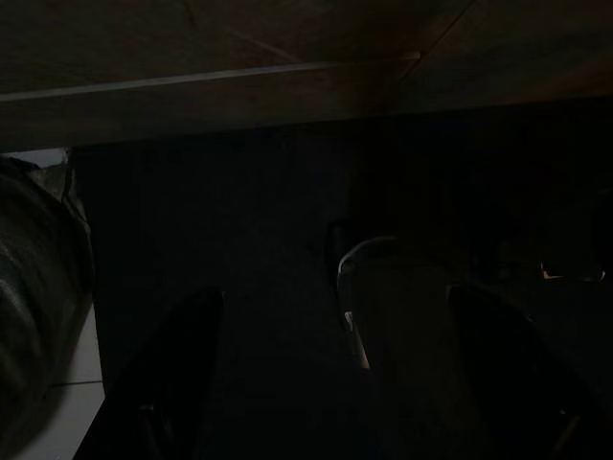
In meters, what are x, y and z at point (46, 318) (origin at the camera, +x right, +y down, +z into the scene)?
(-0.404, 0.137, 0.596)

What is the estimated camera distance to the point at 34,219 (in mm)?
608

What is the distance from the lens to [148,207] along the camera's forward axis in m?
0.678

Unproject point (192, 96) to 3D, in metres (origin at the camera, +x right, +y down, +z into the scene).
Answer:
(-0.107, -0.121, 0.355)

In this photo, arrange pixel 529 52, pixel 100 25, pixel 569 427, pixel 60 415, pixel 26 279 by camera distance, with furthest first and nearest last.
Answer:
1. pixel 60 415
2. pixel 26 279
3. pixel 529 52
4. pixel 100 25
5. pixel 569 427

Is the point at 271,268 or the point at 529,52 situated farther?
the point at 271,268

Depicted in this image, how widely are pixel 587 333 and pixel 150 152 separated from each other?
788mm

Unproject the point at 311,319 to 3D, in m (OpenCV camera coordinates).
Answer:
(0.003, 0.158, 0.686)

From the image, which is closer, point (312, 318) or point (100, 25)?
point (100, 25)

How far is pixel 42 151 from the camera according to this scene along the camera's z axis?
0.675 meters

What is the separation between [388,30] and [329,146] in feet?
1.353

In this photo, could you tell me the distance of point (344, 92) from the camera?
383mm

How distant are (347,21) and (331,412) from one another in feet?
2.173

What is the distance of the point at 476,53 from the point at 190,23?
205mm

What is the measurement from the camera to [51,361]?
642 mm

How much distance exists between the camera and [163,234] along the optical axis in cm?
68.1

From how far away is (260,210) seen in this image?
2.182 feet

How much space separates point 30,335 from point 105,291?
0.472 feet

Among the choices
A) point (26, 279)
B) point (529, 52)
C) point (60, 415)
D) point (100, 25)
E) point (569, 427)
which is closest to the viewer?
point (569, 427)

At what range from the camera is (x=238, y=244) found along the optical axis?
67.4 centimetres

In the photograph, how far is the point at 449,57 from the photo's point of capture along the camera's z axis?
0.293 metres

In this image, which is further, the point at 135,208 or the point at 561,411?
the point at 135,208

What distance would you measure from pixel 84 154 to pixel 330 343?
54.4 centimetres
